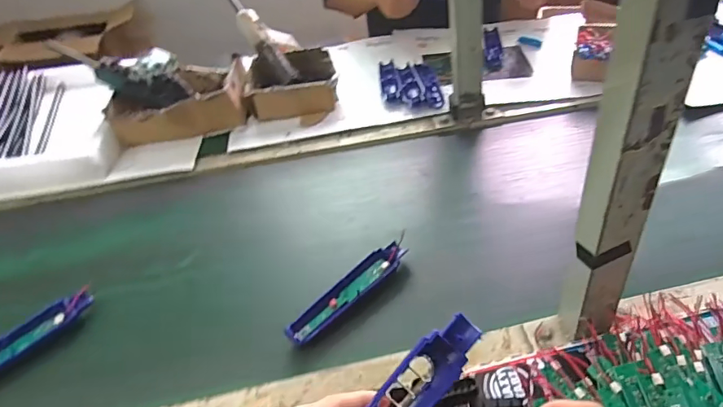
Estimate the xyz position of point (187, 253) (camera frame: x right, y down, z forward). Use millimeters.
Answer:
(-230, 69, 699)

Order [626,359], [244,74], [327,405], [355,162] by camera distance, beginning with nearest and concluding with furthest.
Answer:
[327,405]
[626,359]
[355,162]
[244,74]

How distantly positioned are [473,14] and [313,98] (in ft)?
1.075

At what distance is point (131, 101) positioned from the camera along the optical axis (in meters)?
0.915

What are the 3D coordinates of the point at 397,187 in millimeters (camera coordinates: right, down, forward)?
(56, -23, 704)

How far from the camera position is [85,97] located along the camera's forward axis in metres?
1.073

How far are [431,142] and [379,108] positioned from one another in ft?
0.485

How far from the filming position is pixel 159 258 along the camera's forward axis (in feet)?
2.289

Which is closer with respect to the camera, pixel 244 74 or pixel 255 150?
pixel 255 150

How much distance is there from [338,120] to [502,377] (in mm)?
574

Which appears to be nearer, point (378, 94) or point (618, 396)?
point (618, 396)

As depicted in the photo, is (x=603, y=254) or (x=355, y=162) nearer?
(x=603, y=254)

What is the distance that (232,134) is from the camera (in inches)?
35.13

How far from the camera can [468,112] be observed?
0.814 m

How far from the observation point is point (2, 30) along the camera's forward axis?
95.80 inches

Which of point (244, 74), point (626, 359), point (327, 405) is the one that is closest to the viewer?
point (327, 405)

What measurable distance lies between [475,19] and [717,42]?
0.617 meters

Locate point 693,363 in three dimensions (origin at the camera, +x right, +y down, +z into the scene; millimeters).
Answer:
(289, 140, 379)

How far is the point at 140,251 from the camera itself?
719mm

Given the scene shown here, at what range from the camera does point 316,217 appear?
2.337 ft

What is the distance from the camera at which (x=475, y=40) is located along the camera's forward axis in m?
0.727

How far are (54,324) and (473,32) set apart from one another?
2.175 ft

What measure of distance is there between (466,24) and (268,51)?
40.9 cm
